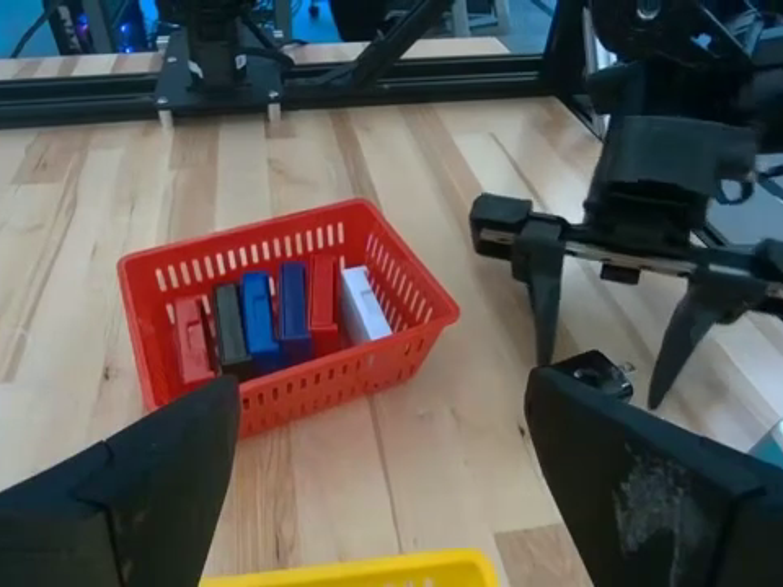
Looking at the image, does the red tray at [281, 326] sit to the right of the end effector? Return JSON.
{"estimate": false}
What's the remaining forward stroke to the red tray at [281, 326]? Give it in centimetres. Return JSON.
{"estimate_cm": 16.3}
